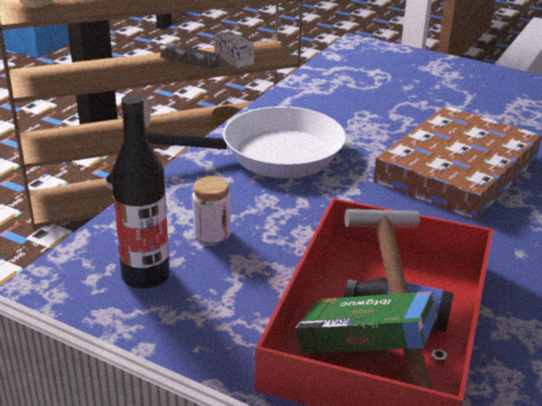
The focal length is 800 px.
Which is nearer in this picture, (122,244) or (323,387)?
(323,387)

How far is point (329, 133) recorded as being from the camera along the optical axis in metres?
1.616

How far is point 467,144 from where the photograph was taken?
1525 mm

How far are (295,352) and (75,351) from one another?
44.9cm

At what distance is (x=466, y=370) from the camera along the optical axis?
3.223 feet

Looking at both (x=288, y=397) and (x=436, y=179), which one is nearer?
(x=288, y=397)

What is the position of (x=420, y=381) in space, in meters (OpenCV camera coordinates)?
(0.192, 0.229, 1.023)

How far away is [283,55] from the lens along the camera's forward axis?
2.636 meters

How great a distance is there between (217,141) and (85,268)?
0.397 m

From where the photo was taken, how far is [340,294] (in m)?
1.214

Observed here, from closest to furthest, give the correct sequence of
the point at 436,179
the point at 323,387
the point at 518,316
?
the point at 323,387 < the point at 518,316 < the point at 436,179

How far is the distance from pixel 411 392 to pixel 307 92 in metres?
0.998

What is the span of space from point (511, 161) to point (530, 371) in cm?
50.1

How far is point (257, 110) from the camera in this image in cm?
164.9

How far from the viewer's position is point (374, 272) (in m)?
1.262

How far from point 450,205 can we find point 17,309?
0.872 meters

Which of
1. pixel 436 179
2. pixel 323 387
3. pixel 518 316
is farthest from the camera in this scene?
pixel 436 179

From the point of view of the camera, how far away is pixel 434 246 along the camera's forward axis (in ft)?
4.233

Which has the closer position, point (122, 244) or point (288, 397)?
point (288, 397)

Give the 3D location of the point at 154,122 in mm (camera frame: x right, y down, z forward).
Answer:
(-393, -273, 2693)

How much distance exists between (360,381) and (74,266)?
0.521m

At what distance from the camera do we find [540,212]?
1.426 meters

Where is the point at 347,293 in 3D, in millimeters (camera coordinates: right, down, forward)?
(112, 132, 1164)
